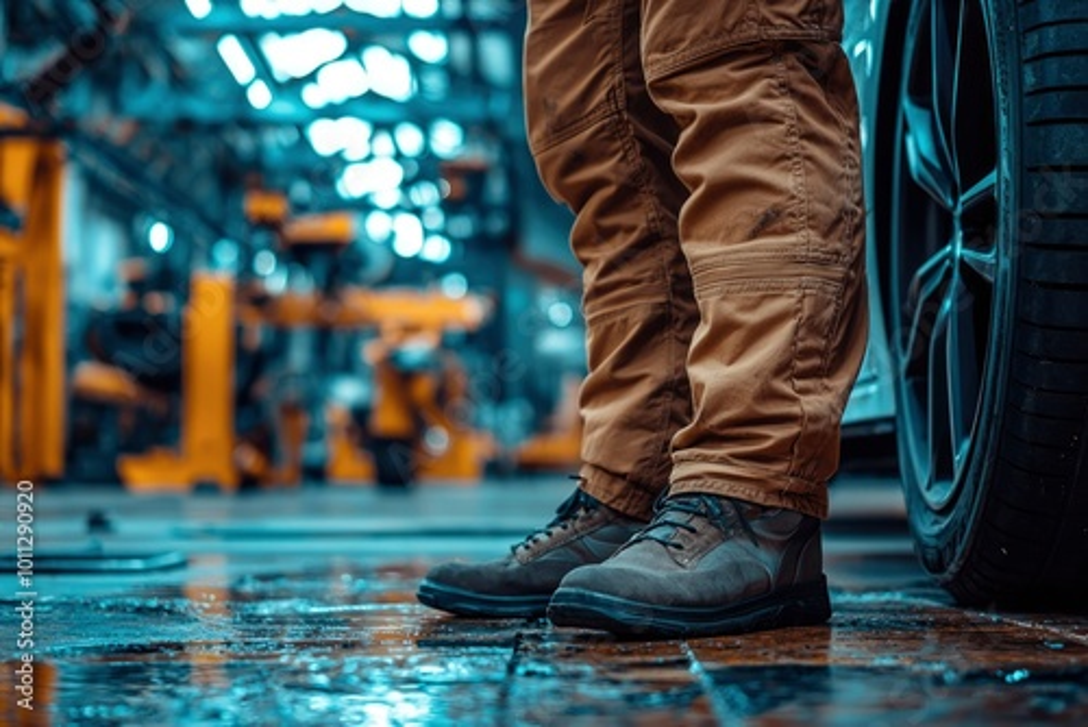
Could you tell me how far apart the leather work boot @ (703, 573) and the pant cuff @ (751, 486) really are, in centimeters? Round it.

11 cm

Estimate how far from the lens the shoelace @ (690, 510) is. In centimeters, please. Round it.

About 223 cm.

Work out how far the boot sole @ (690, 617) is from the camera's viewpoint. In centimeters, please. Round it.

About 214 cm from the camera.

